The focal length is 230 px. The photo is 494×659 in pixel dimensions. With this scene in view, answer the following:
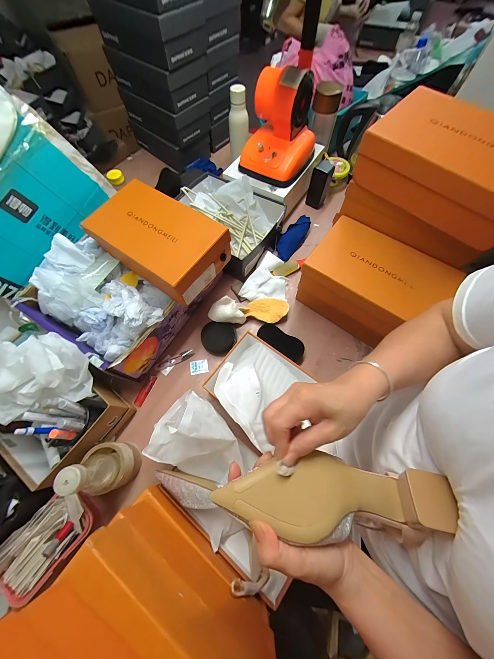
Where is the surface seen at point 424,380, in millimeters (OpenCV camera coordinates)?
(233, 66, 306)

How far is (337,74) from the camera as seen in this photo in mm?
813

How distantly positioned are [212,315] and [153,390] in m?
0.243

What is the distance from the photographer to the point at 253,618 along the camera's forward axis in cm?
34.5

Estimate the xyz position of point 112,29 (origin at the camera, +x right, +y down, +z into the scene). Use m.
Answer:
(-0.375, -0.834, 0.649)

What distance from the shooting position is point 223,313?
602 mm

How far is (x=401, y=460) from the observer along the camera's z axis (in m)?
0.297

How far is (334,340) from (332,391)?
0.414 m

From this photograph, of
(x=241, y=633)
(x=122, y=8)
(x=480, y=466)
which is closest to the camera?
(x=480, y=466)

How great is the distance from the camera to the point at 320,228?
0.794 metres

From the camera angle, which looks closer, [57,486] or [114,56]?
[57,486]

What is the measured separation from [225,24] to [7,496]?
4.056 feet

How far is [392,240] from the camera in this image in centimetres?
51.7

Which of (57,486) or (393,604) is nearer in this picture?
(393,604)

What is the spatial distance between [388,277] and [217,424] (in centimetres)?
47.0

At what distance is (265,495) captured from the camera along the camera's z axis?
22.4cm

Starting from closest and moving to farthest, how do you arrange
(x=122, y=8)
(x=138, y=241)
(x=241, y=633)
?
(x=241, y=633)
(x=138, y=241)
(x=122, y=8)

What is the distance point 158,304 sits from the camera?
1.779 feet

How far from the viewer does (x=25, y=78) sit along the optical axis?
1.227 m

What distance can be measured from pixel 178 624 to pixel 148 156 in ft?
4.142

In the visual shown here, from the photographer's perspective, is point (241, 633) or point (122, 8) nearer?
point (241, 633)

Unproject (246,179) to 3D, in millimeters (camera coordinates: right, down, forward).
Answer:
(-2, -465, 723)

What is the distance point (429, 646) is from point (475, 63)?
3.616 ft
